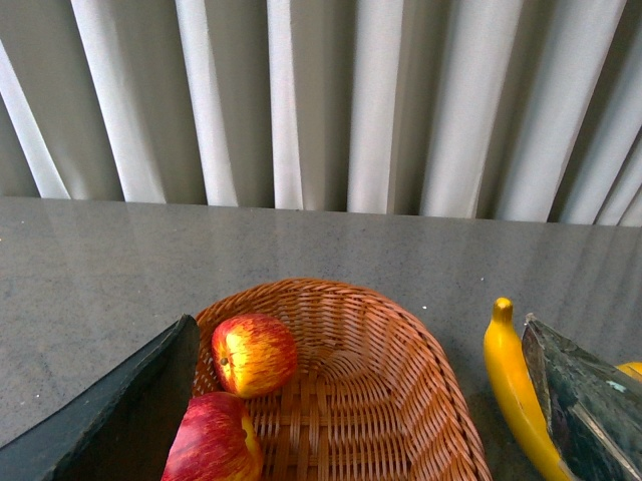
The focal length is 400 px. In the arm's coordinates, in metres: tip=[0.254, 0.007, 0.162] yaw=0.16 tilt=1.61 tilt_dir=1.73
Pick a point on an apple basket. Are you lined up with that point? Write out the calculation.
Apple basket: at (371, 408)
Where the gripper would land, going straight down: below the image
Offset right in the image ≈ 0.042 m
Offset up in the image ≈ 0.154 m
Image right, in the arm's axes = (cos(yaw), sin(yaw)) = (cos(0.16), sin(0.16)) = (0.987, 0.159)
Image up, in the arm's axes = (-sin(yaw), cos(yaw)) = (-0.159, 0.987)
Move = offset right * image right + offset up * image up = 0.042 * (0.987, 0.159) + 0.154 * (-0.159, 0.987) = (0.017, 0.159) m
Target = tip + move = (0.254, 0.007) + (0.017, 0.159) = (0.271, 0.166) m
Distance to move = sqrt(0.017^2 + 0.159^2) = 0.160 m
Lined up (within 0.02 m)? 0.160 >= 0.02, so no
